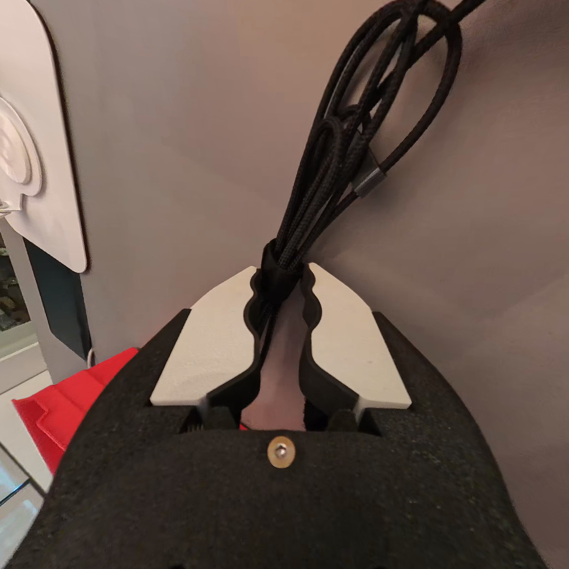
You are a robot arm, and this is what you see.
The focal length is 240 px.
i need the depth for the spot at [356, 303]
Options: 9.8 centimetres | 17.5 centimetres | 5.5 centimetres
9.8 centimetres
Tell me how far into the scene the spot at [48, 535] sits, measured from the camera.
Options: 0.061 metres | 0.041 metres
0.041 metres
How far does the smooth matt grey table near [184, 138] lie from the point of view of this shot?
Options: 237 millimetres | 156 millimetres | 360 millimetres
156 millimetres
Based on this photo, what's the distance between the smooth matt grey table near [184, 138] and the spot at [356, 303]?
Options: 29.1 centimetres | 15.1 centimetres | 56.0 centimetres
15.1 centimetres
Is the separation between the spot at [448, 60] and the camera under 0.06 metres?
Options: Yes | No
No
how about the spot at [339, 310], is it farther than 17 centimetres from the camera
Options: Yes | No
No
